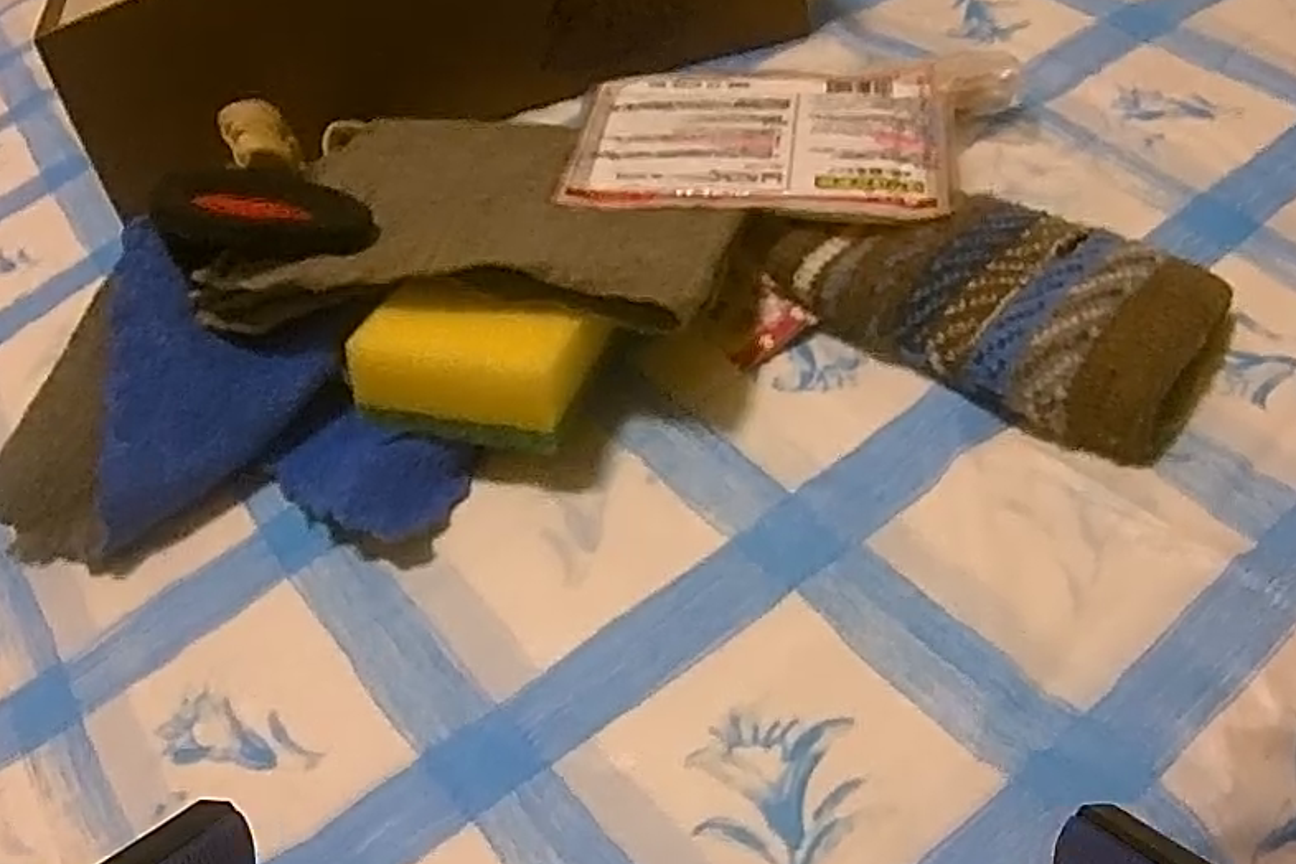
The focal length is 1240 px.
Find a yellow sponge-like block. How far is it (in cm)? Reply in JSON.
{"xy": [450, 356], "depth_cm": 37.6}
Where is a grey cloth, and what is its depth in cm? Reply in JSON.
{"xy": [459, 193], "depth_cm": 43.6}
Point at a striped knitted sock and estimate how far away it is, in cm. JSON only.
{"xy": [1082, 335], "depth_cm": 36.6}
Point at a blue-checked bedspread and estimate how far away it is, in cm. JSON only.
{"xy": [652, 810], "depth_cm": 31.6}
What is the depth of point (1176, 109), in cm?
47.3
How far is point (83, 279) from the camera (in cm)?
52.7
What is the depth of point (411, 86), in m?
0.52
